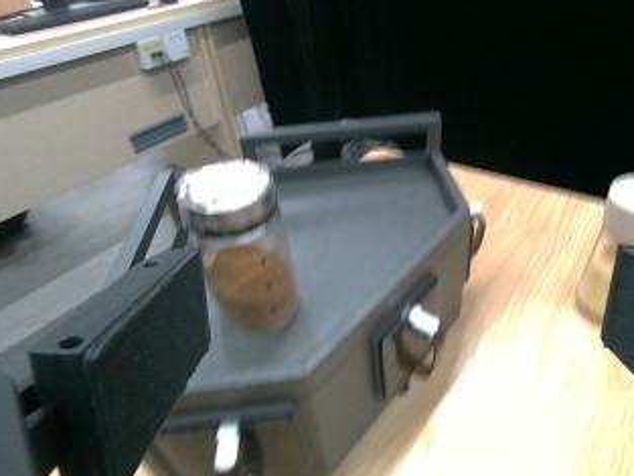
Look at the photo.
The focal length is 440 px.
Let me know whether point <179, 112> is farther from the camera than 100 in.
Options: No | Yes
No
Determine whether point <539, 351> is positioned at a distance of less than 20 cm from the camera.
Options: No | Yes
No
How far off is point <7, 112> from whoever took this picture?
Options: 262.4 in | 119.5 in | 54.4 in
54.4 in
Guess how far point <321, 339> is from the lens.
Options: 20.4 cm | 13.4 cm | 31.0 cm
31.0 cm
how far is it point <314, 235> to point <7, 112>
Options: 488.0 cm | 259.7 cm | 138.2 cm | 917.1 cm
138.2 cm
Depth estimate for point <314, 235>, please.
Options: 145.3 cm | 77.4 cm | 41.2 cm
41.2 cm
